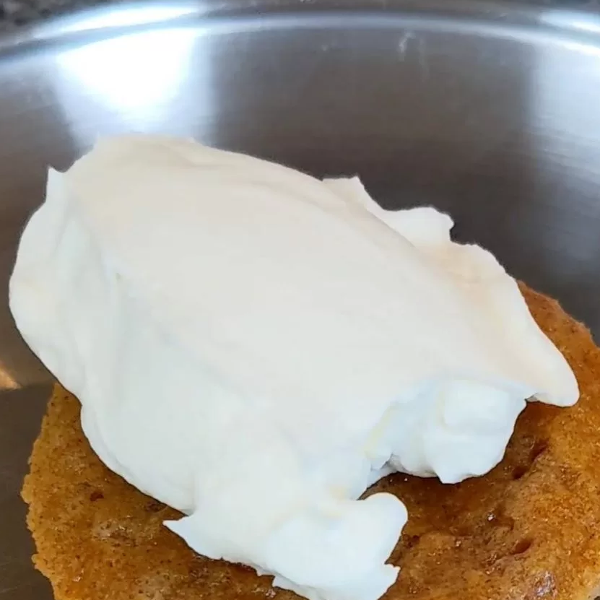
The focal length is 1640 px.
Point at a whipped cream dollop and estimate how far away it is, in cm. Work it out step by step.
Pixel: (274, 354)
Opposite edges: (24, 233), (496, 460)
Size in pixels = sqrt((496 - 24)^2 + (460 - 233)^2) = 524 px
Physical size ≈ 6.0 cm
Distance from the camera = focal length * physical size / size in pixels = 1640 * 6.0 / 524 = 18.8 cm
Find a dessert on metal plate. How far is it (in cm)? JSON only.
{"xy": [312, 456], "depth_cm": 18.1}
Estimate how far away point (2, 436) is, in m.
0.26
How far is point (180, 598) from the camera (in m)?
0.20
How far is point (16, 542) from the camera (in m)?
0.24
